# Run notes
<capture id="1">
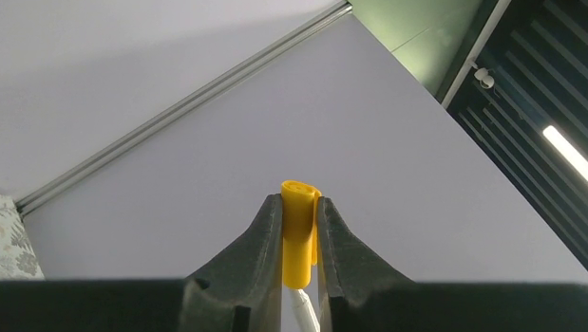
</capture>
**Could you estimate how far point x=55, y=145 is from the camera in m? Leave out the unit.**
0.888

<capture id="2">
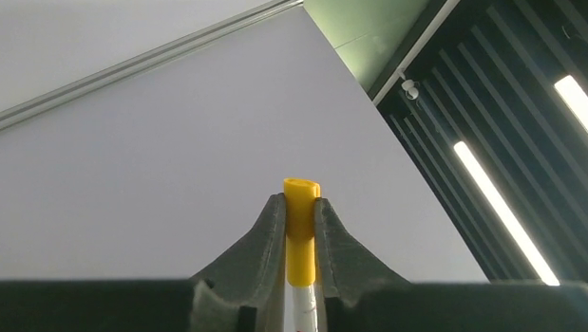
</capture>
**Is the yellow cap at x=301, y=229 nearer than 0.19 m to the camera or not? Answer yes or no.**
Yes.

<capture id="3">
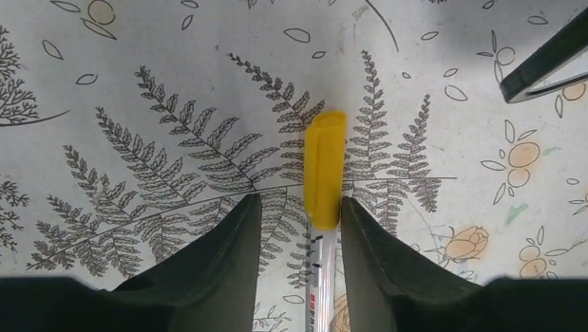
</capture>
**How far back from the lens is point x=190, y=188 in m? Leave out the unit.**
0.147

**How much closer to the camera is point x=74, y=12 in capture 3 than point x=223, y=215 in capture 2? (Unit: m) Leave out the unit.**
0.783

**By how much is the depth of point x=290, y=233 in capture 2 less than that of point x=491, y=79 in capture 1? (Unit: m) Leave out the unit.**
2.464

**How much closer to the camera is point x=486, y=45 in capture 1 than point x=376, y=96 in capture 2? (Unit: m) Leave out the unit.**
0.618

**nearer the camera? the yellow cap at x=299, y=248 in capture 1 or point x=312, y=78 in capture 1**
yellow cap at x=299, y=248 in capture 1

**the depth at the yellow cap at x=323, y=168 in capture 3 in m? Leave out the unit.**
0.138

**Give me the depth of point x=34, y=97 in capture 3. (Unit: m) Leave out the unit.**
0.128

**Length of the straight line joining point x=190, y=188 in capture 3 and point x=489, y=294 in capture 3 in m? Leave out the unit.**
0.122

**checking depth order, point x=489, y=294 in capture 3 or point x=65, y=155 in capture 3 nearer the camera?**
point x=489, y=294 in capture 3

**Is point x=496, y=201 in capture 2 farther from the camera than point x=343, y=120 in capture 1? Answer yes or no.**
Yes.

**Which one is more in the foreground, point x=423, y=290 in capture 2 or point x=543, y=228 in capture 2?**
point x=423, y=290 in capture 2

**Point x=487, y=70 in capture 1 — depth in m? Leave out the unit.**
2.622

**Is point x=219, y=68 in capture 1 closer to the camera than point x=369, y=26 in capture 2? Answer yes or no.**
Yes.

